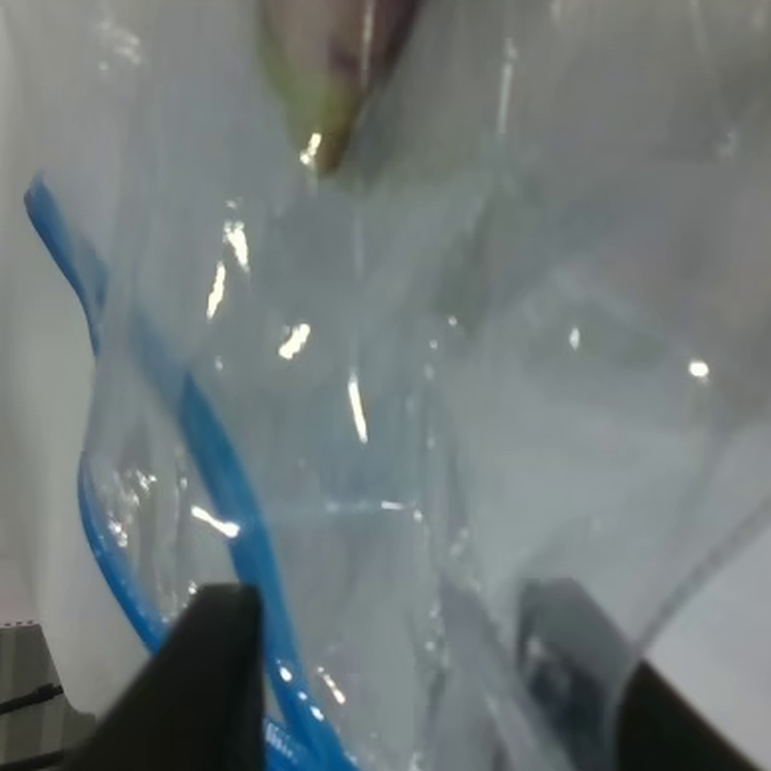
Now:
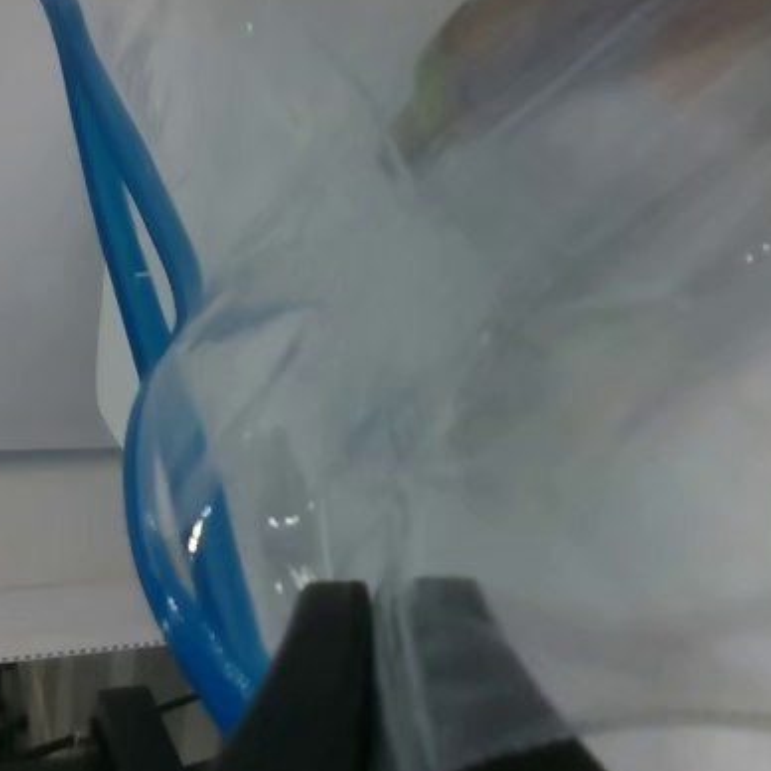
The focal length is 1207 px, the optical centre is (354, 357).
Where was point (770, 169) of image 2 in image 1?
[449, 139]
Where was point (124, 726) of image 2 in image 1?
out of view
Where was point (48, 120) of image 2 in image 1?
out of view
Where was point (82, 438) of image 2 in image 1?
out of view
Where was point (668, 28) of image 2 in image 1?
out of view
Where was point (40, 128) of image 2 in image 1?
out of view
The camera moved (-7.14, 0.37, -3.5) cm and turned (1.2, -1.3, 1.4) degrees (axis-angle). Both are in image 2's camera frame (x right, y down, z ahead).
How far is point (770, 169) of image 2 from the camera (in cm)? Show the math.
In image 1: (449, 139)
Lens distortion: small
Without the rotation = (449, 139) rotated by (-1.2, 1.3, -1.4) degrees = (471, 162)
Parallax in x = 471 - 770 = -299 px
Pixels from centre = 471 - 354 = 117 px
Depth = (focal length * move right - pixels from centre * move ahead) / parallax = (1207 * (-7.14) - 117 * (-3.5)) / (-299) = (-8617.98 - (-409.5)) / (-299) = -8208.48 / (-299) = 27.5 cm
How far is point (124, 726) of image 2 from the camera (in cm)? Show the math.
In image 1: out of view, so can't triangulate
Depth by eye ≈ 60.3 cm
